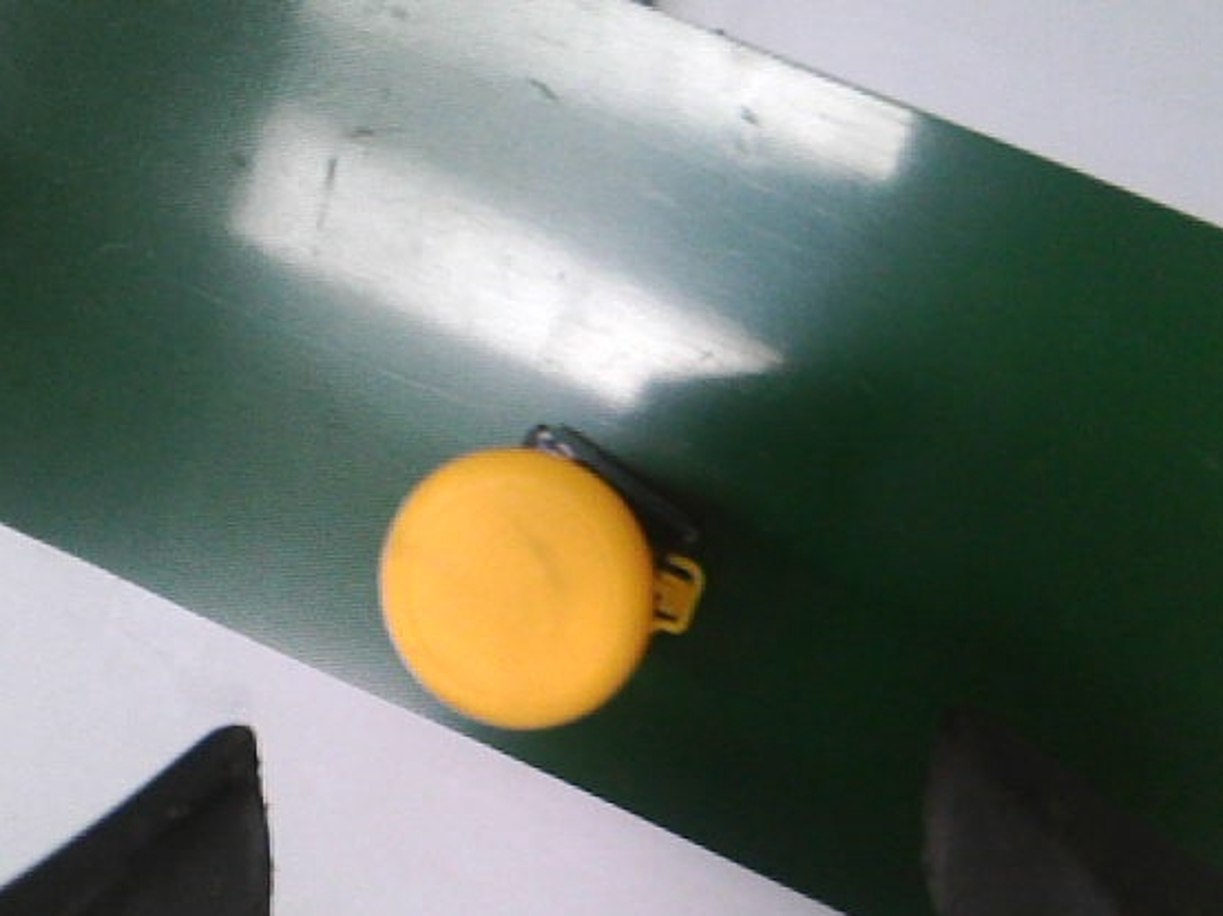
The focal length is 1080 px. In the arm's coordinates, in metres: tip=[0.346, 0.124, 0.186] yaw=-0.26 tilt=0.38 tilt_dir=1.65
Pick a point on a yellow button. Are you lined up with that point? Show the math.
Yellow button: pixel (518, 563)
Spot straight below the gripper: (673, 661)
Offset right in the image ≈ -0.018 m
Offset up in the image ≈ 0.024 m
Image right, in the arm's axes = (cos(yaw), sin(yaw)) = (cos(-0.26), sin(-0.26)) = (0.966, -0.257)
Image up, in the arm's axes = (-sin(yaw), cos(yaw)) = (0.257, 0.966)
Move = offset right · image right + offset up · image up = -0.018 · (0.966, -0.257) + 0.024 · (0.257, 0.966) = (-0.011, 0.028) m
New position = tip + move = (0.346, 0.124) + (-0.011, 0.028) = (0.335, 0.152) m
Length of the move = √((-0.011)² + 0.028²) = 0.030 m
Lined up (within 0.02 m)? 0.030 ≥ 0.02, so no
